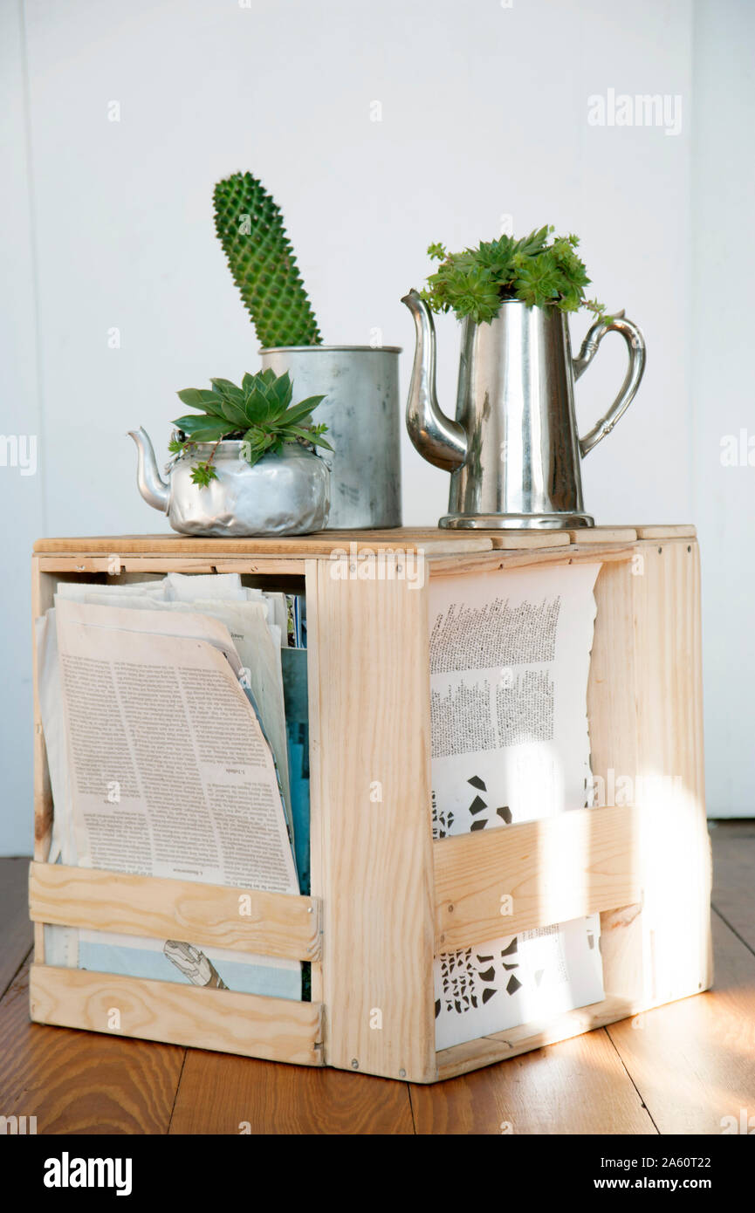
The light wood crate slat at (373,824) is how far from the camera?
(A) 2.14 metres
(B) 0.81 metres
(C) 1.32 metres
C
Roughly how far is the printed newspaper page at (510,771) from the folded newspaper at (168,759) in the actual scene?
(A) 0.12 metres
(B) 0.05 metres
(C) 0.25 metres
C
How far back from the lens is pixel (295,870)?
(A) 1.95 metres
(B) 2.81 metres
(C) 1.35 metres
C
How far into the scene is the folded newspaper at (168,759), counting from the camera?
(A) 2.34 metres
(B) 0.49 metres
(C) 1.39 metres
(D) 0.82 metres
C
